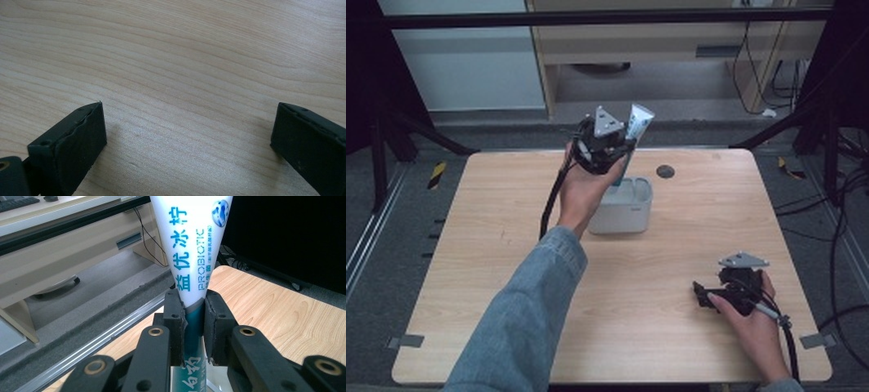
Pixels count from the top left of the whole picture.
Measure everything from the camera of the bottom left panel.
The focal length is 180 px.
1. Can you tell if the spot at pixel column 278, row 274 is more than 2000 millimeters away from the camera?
no
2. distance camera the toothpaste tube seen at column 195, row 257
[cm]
7.9 centimeters
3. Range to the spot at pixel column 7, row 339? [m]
1.093 meters
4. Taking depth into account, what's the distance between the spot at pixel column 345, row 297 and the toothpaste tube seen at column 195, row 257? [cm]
141.4 centimeters
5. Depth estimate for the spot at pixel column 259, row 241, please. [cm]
122.2 centimeters
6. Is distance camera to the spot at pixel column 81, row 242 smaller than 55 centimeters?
no
